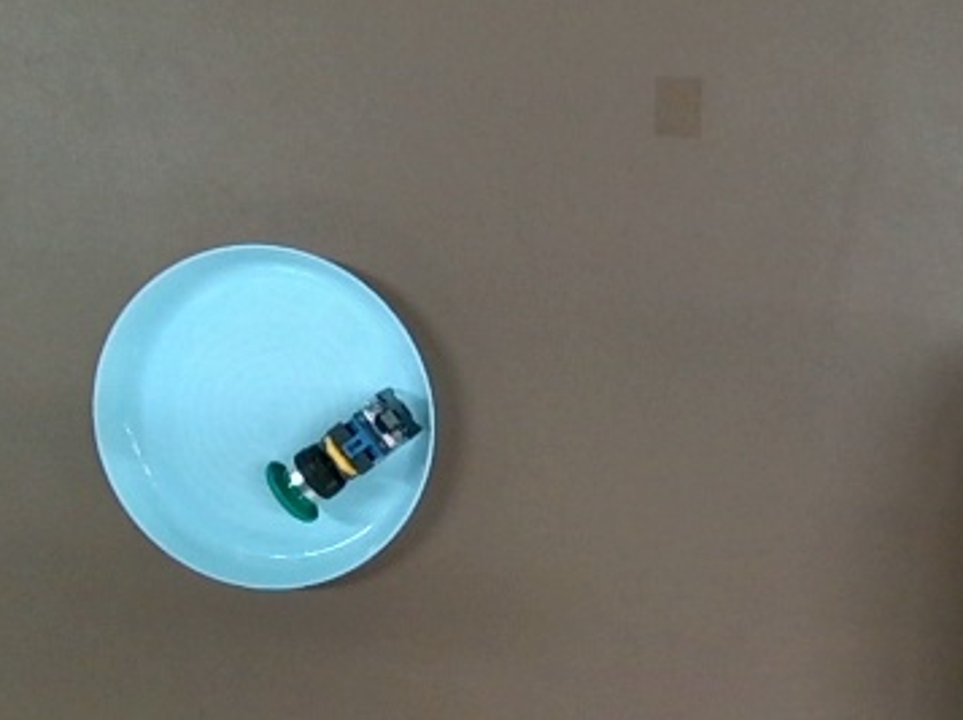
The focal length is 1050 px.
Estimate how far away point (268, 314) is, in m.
0.559
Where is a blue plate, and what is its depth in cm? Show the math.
Position in the image: (254, 343)
Endpoints: (264, 246), (264, 586)
Size in pixels = 586 - 246 = 340 px
Real size ~ 18.3 cm
Depth = focal length * real size / size in pixels = 1050 * 18.3 / 340 = 56.5 cm
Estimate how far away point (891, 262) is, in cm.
54.2
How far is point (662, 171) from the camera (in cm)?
54.0
